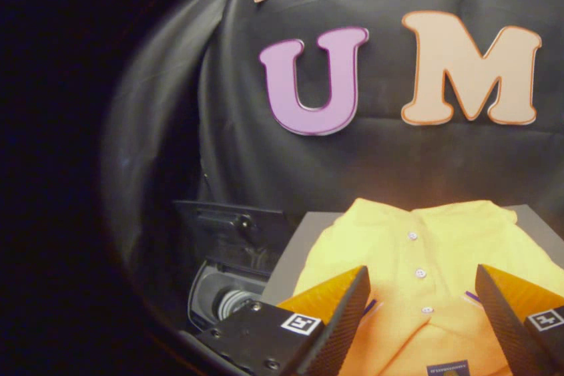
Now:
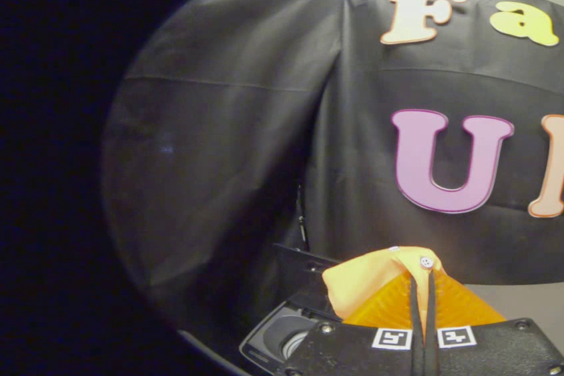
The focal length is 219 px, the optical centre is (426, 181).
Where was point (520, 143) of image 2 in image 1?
[383, 47]
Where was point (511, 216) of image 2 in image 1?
[391, 128]
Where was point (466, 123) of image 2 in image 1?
[320, 40]
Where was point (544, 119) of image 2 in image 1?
[405, 16]
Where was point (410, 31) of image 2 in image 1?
out of view
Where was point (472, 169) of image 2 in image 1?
[333, 83]
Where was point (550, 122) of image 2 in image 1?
[413, 18]
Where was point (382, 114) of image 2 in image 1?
[253, 58]
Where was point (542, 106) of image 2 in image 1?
[409, 6]
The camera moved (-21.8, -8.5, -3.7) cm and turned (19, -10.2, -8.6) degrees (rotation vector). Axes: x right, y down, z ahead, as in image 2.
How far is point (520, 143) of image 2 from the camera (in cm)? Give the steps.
Match in image 1: (383, 47)
Lens distortion: too large to triangulate
Estimated depth ≈ 51.6 cm
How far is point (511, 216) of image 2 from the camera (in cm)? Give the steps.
Match in image 1: (391, 128)
Lens distortion: too large to triangulate
Estimated depth ≈ 54.9 cm
